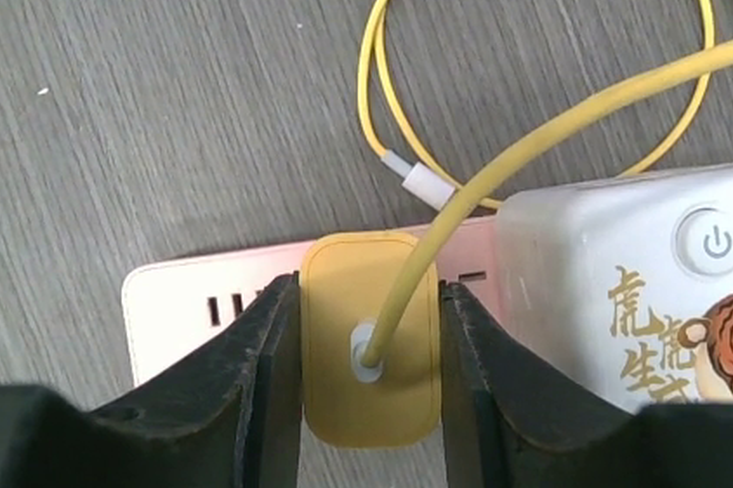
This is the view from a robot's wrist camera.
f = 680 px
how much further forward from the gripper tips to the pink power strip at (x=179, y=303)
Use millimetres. 14
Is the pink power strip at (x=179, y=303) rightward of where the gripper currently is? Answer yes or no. no
